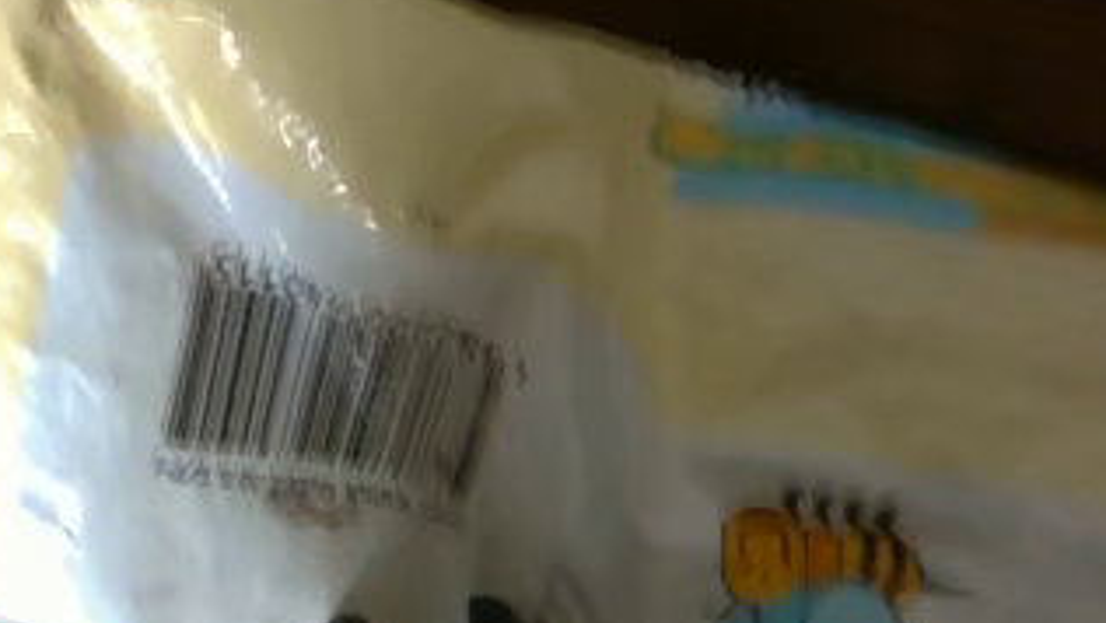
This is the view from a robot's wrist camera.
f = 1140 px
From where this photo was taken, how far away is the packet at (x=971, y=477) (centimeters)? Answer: 9.8 cm
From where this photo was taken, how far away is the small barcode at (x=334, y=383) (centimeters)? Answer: 8.9 cm
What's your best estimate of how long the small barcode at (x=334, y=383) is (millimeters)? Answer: 26 mm
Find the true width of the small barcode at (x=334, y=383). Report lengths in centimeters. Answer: 1.3 cm
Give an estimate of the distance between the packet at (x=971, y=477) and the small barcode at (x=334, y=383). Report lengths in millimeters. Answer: 56 mm
